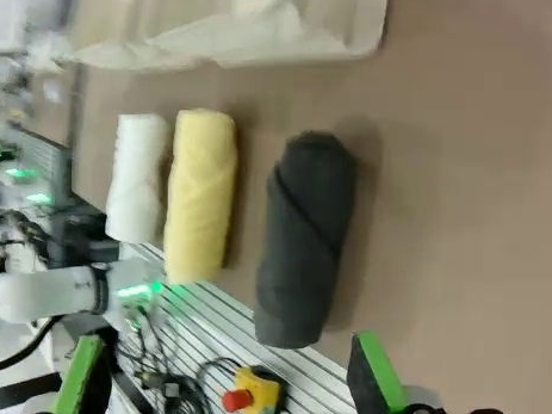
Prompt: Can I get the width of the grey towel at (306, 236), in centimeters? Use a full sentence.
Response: The width across the grey towel at (306, 236) works out to 7.7 centimeters.

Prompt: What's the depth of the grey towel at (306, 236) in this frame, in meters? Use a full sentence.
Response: The grey towel at (306, 236) sits 0.387 meters from the camera.

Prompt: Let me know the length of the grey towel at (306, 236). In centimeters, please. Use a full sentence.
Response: The estimated length of the grey towel at (306, 236) is 21.0 centimeters.

